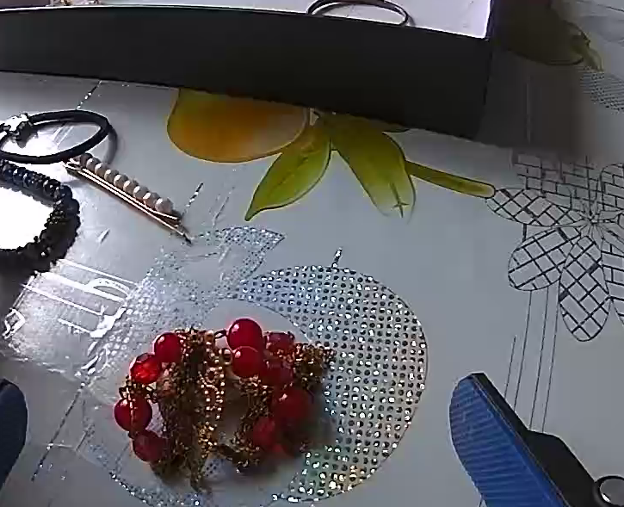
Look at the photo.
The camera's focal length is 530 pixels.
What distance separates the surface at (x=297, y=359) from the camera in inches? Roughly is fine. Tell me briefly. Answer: About 5in from the camera.
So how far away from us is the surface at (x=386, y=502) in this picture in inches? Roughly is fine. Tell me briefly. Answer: Somewhere near 5in.
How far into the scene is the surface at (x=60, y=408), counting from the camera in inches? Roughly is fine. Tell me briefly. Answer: Looks like 5in.
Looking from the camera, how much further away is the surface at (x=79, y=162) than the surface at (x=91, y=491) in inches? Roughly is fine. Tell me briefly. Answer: 3in farther.
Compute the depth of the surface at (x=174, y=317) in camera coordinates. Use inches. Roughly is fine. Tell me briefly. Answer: Estimated at 6in.
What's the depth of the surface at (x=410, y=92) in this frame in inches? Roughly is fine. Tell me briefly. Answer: 7in from the camera.
